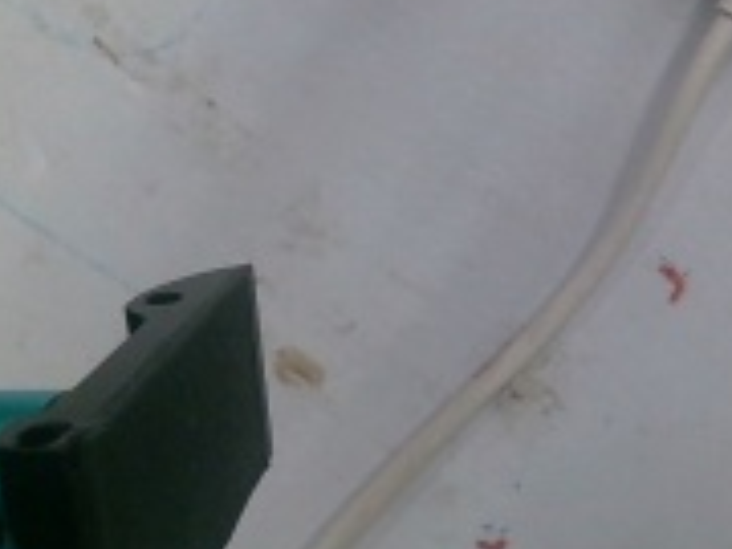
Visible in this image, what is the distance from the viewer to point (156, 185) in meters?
0.27

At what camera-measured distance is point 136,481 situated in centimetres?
8.1

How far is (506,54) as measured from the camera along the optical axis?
240mm

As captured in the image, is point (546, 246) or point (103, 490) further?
point (546, 246)

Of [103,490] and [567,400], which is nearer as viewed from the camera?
[103,490]

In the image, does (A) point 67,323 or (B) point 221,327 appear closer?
(B) point 221,327

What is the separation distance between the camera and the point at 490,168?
246mm

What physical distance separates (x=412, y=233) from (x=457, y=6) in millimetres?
64

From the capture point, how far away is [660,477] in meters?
0.25

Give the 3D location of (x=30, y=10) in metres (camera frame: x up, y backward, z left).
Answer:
(0.074, -0.271, 0.092)

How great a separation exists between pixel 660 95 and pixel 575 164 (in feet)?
0.10

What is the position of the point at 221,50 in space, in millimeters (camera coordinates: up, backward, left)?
(62, -259, 39)

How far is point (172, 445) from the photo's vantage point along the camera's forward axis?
88 mm

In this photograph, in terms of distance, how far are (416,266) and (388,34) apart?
64 millimetres

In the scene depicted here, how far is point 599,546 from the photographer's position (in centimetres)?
25.5

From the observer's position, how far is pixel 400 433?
264 mm

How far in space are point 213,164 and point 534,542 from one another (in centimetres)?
14.6
